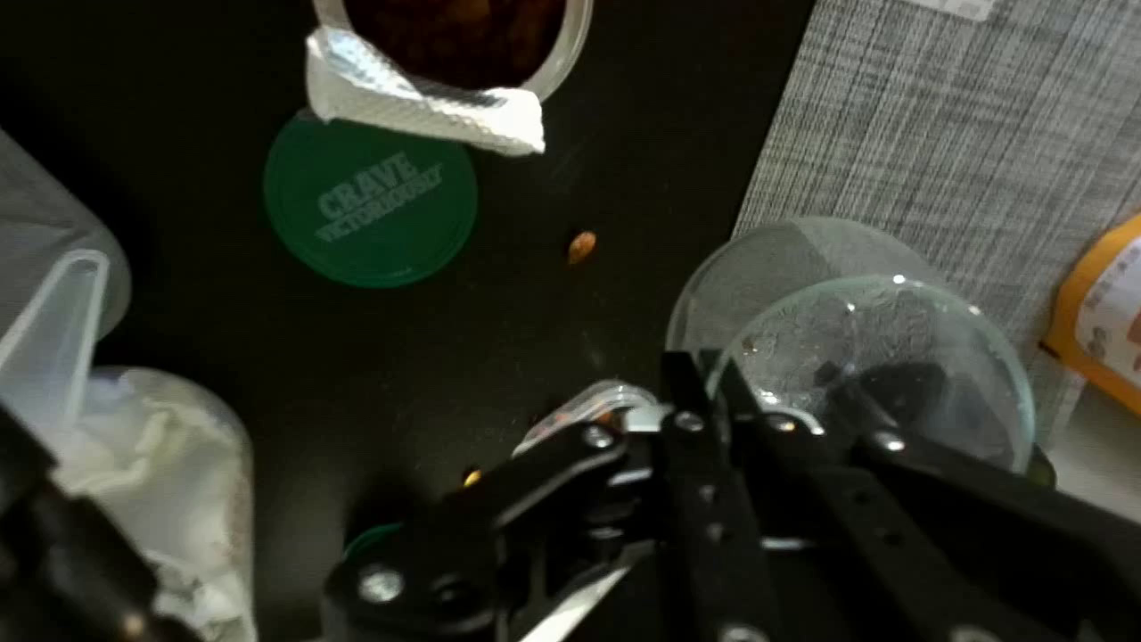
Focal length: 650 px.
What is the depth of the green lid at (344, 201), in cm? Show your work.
Actual span ≈ 8.7 cm
Edge pixels: (264, 186), (470, 227)
Apparent span = √((470 − 264)² + (227 − 186)²) = 210 px
Depth = focal length × actual span ÷ apparent span = 650 × 8.7 ÷ 210 = 26.9 cm
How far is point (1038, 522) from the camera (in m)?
0.098
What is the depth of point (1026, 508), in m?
0.101
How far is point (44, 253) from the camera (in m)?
0.248
